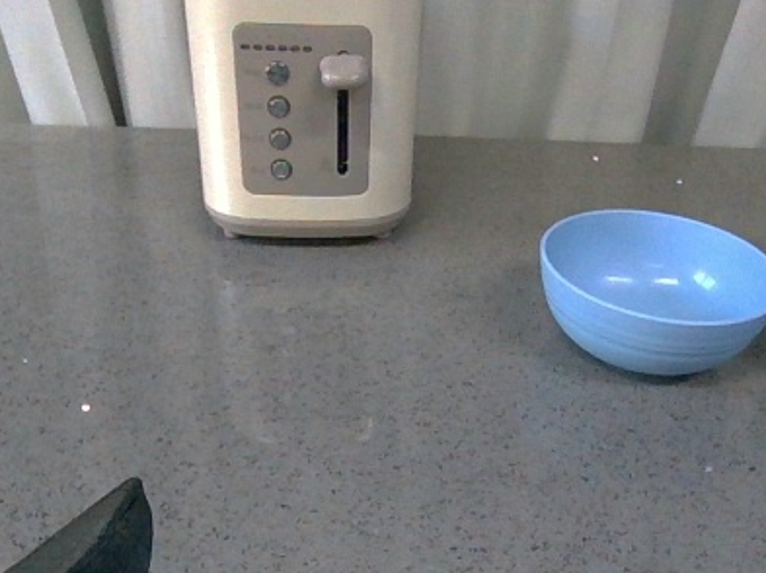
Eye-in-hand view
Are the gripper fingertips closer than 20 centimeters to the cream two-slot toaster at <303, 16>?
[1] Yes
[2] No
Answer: 2
